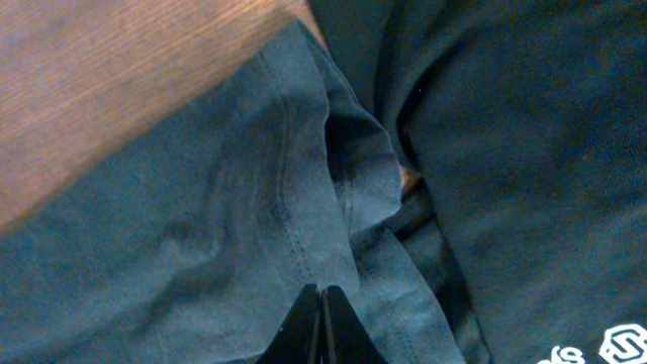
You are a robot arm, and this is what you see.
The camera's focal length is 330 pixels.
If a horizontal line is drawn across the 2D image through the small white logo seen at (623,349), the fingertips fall above it.
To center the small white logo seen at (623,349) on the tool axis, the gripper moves 0.145 m right and 0.067 m down.
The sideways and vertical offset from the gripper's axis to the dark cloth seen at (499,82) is 0.077 m right and 0.051 m up.
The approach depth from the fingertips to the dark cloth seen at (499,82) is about 0.075 m.
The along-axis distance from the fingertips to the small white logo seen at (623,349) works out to 0.038 m.
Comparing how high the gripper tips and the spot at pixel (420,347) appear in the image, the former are higher.
